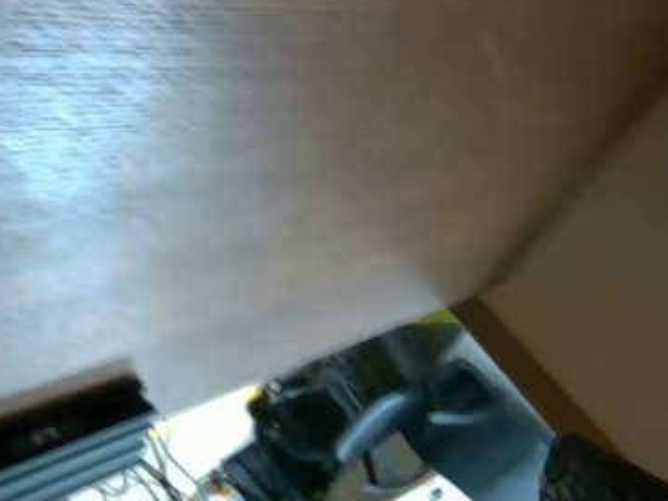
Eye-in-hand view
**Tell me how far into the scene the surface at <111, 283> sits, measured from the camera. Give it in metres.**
0.212

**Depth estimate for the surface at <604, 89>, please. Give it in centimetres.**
36.7

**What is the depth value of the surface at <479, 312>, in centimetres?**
54.6

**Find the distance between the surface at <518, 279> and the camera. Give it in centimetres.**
52.9

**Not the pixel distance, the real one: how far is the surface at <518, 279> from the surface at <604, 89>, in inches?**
7.9

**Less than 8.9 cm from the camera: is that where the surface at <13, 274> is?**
No.

